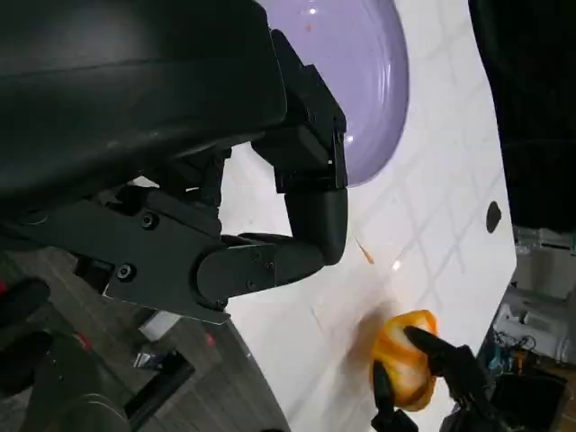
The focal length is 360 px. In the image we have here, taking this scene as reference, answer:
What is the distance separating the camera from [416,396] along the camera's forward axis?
36.2 cm

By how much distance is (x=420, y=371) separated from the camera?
36.2 centimetres

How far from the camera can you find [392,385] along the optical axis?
0.362 metres

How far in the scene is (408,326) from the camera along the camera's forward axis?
0.378 m

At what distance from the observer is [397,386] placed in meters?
0.361

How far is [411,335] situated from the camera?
36.6 cm

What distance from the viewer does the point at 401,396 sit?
36.2 cm

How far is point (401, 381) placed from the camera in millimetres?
360
